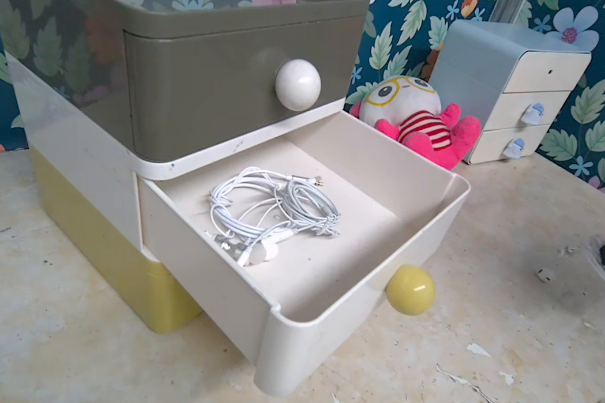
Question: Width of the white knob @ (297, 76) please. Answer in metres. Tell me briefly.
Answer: 0.028 meters wide.

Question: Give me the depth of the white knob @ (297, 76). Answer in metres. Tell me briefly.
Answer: The camera is 0.231 meters from the white knob @ (297, 76).

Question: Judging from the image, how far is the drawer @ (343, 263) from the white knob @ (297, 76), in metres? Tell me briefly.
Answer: ~0.118 meters

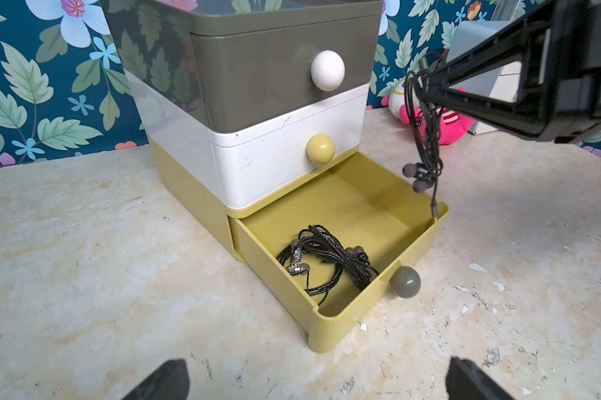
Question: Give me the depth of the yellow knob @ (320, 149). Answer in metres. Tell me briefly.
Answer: The camera is 0.272 meters from the yellow knob @ (320, 149).

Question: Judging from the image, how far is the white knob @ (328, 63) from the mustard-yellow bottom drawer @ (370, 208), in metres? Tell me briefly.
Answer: ~0.197 meters

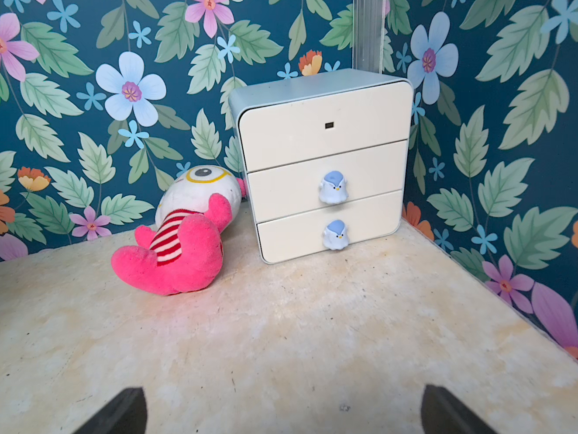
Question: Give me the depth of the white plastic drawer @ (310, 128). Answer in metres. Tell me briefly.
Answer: The camera is 0.285 meters from the white plastic drawer @ (310, 128).

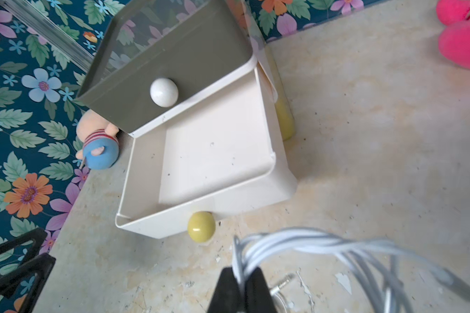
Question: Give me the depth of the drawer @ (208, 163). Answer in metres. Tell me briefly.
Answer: The camera is 0.306 meters from the drawer @ (208, 163).

